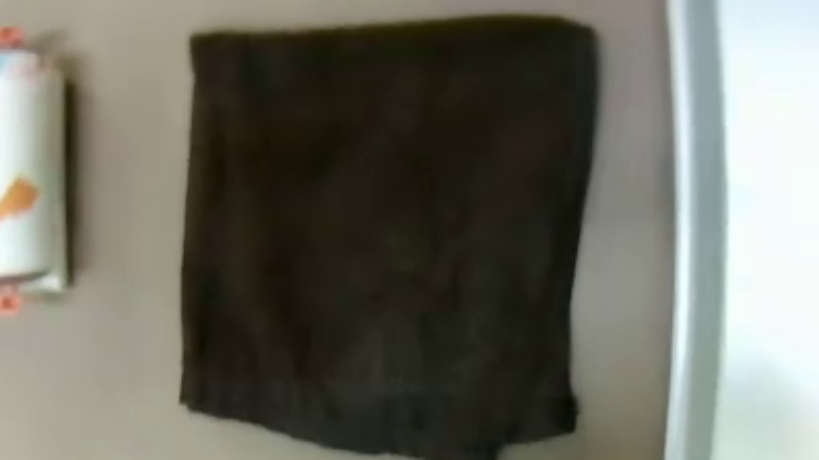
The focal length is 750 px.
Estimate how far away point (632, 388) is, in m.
0.257
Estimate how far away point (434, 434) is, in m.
0.281
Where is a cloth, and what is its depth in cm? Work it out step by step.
Pixel: (382, 232)
Edges: (380, 453), (396, 24)
Size in pixels = √((396 − 380)² + (453 − 24)²) = 429 px
Actual size ≈ 16.8 cm
Distance from the camera = focal length × actual size ÷ size in pixels = 750 × 16.8 ÷ 429 = 29.4 cm
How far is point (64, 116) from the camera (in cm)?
35.3
